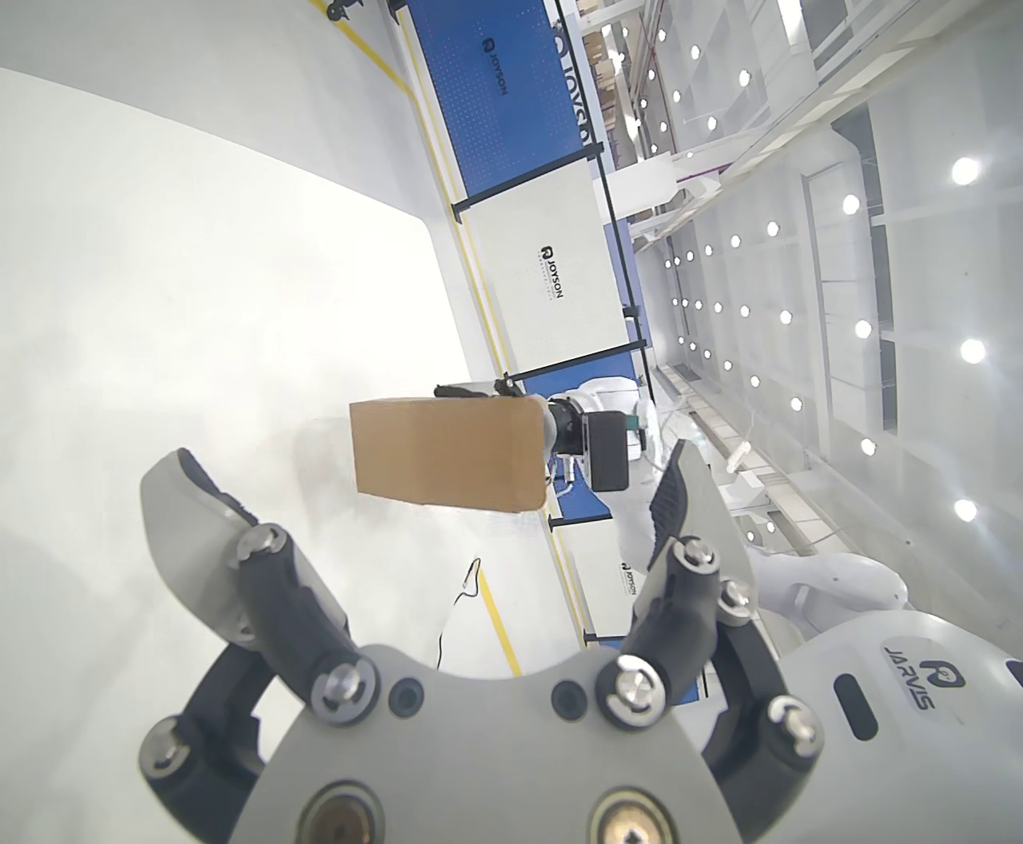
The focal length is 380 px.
From the viewpoint of this photo, the brown corrugated cardboard carton at 456,452 is 29.2 centimetres away.
A grasp on the brown corrugated cardboard carton at 456,452 requires a jaw opening of about 8.4 centimetres.
